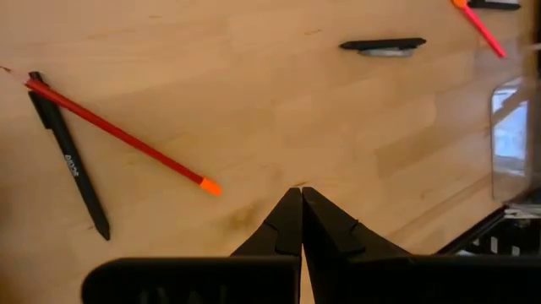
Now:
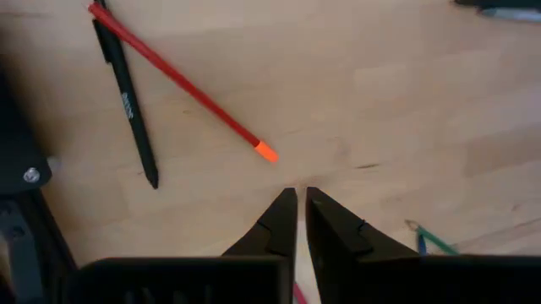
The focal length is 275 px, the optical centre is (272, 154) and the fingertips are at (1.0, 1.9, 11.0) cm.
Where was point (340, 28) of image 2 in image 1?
[255, 74]
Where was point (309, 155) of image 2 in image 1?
[249, 183]
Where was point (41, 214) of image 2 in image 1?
out of view
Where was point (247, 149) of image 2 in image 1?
[192, 187]
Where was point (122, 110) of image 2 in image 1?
[67, 170]
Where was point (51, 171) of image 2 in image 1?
out of view
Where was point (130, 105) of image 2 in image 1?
[74, 165]
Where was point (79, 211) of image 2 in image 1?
[21, 281]
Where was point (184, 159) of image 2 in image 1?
[134, 206]
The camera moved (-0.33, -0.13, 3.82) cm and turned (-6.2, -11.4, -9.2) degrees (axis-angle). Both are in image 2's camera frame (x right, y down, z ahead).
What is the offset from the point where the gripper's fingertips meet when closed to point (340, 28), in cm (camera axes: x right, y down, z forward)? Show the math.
Match in image 1: (255, 74)
Lens distortion: small, but the shift is too small to rely on once the turn is undone
Depth by eye ≈ 23.0 cm
Right of the camera ≈ 5.7 cm
Down from the camera ≈ -10.7 cm
Offset = (right, down, depth) − fingertips = (5.7, -10.7, 23.0) − (1.0, 1.9, 11.0) = (4.7, -12.6, 12.0) cm
Between the fingers? no
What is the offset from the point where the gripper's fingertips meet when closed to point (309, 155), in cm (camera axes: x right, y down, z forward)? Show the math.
Match in image 1: (249, 183)
Lens distortion: small
With the camera's turn undone = (249, 183) rotated by (6.2, 11.4, 9.2) degrees = (302, 154)
Disparity in x = 302 − 309 = -7 px, too small to triangulate
Depth by eye ≈ 26.3 cm
Right of the camera = (x − centre x) × depth ÷ focal length = (309 − 272) × 26.3 ÷ 275 = 3.5 cm
Down from the camera = (y − centre y) × depth ÷ focal length = (155 − 154) × 26.3 ÷ 275 = 0.1 cm
Offset = (right, down, depth) − fingertips = (3.5, 0.1, 26.3) − (1.0, 1.9, 11.0) = (2.5, -1.8, 15.3) cm
Between the fingers? no
